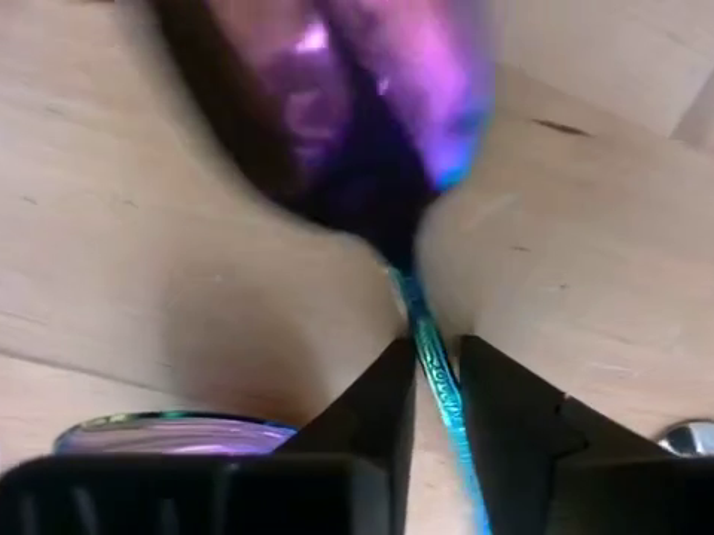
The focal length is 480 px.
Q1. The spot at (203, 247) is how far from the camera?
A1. Approximately 3.5 inches.

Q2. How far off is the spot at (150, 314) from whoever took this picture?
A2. Approximately 3.8 inches.

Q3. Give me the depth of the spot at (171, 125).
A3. Approximately 3.1 inches.

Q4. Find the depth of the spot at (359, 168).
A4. Approximately 3.2 inches.

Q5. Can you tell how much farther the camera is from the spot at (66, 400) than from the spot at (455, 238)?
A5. Approximately 0.8 inches.

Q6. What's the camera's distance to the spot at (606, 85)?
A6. Approximately 2.9 inches.

